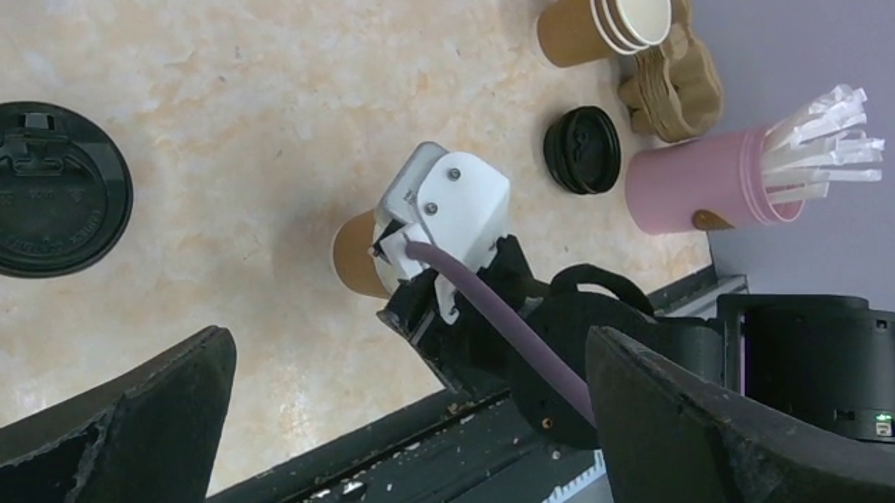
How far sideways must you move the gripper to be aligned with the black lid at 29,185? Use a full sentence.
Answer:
The arm's lateral step to align the jaws with the black lid at 29,185 is 18.6 cm left.
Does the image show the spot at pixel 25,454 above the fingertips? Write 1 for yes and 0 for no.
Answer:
0.
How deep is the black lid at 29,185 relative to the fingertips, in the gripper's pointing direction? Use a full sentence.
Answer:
In the gripper's forward direction, the gap from the tips to the black lid at 29,185 measures 13.9 cm.
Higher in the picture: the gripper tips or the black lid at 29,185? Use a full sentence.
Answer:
The black lid at 29,185 is higher in the picture.
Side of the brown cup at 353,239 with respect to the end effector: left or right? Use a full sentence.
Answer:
The brown cup at 353,239 is positioned to the gripper's left.
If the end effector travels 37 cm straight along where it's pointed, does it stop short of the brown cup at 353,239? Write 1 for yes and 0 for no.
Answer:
0
